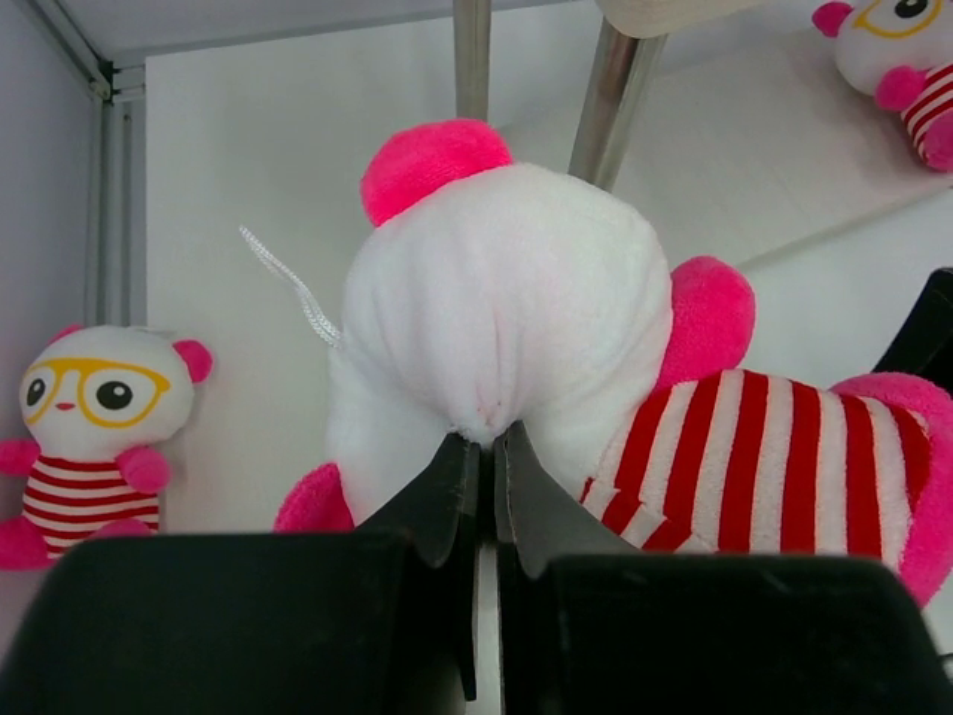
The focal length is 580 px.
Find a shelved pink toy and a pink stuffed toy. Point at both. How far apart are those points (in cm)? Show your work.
Shelved pink toy: pixel (895, 45), depth ≈ 46.3 cm
Pink stuffed toy: pixel (107, 391), depth ≈ 40.3 cm
Gap across the image ≈ 65.4 cm
Depth gap = 46.3 - 40.3 = 6.0 cm
Total distance = √(gap across the image² + depth gap²) = √(65.4² + 6.0²) = 65.7 cm
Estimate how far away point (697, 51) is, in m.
0.628
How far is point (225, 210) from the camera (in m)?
0.549
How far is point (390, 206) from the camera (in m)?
0.154
